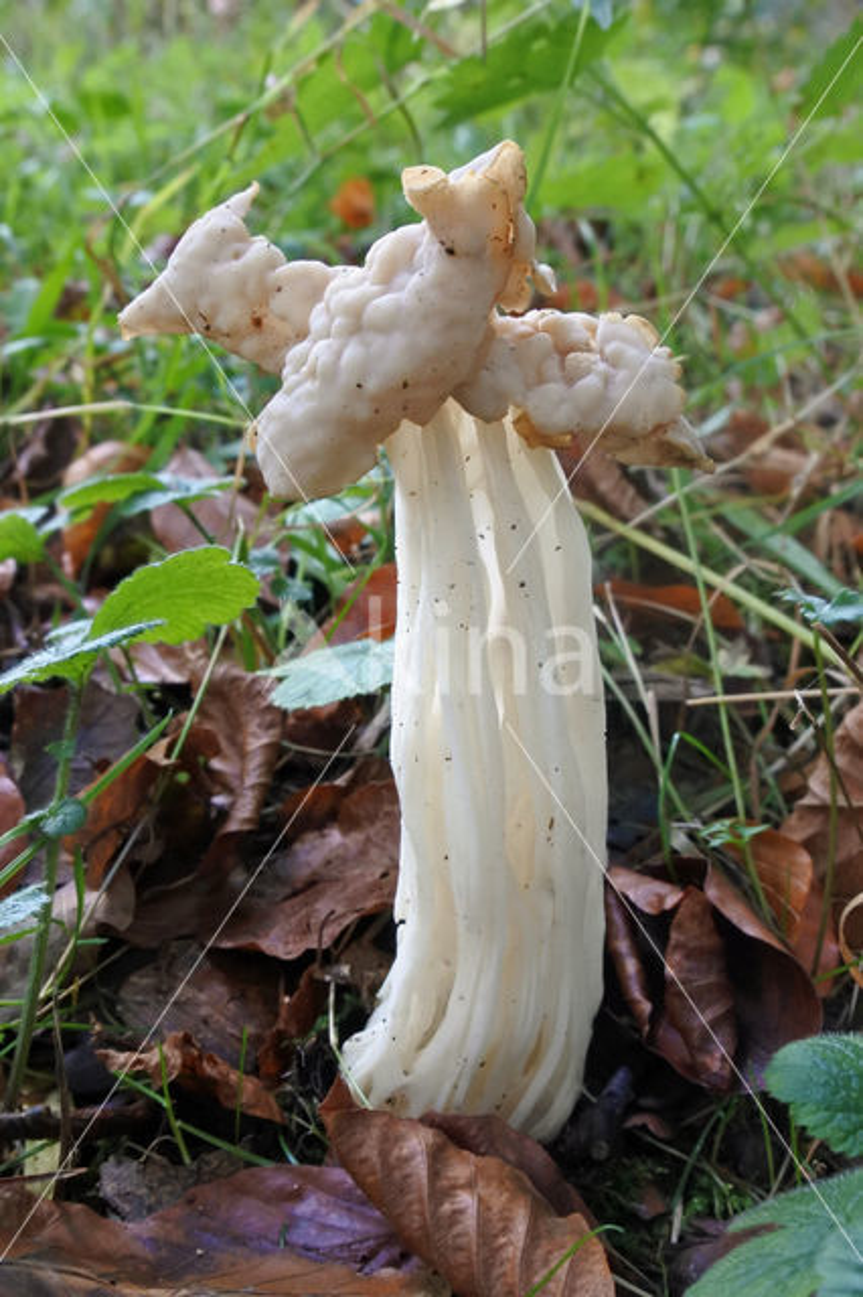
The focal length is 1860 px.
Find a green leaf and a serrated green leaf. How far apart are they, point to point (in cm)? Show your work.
Green leaf: at (519, 65), depth: about 34.5 cm
Serrated green leaf: at (181, 596), depth: about 23.8 cm
Offset across the image: about 11.2 cm
Depth offset = 34.5 - 23.8 = 10.7 cm
Straight-line distance = sqrt(offset across the image^2 + depth offset^2) = sqrt(11.2^2 + 10.7^2) = 15.5 cm
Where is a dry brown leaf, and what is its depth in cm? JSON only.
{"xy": [464, 1208], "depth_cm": 22.1}
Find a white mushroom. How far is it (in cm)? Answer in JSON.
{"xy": [477, 629], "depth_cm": 23.2}
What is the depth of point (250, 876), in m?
0.27
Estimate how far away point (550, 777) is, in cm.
23.5
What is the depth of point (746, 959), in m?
0.26
